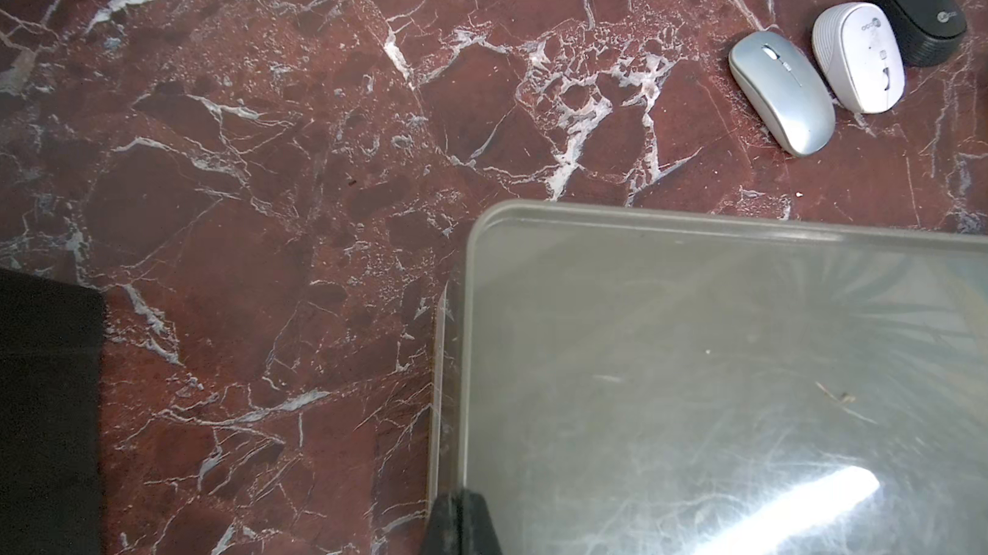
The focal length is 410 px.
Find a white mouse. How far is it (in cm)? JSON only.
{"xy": [860, 56], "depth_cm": 35.5}
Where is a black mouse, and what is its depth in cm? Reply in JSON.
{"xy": [918, 13], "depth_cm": 36.8}
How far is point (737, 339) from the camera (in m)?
0.130
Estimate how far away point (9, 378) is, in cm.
21.5
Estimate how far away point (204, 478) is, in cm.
28.4
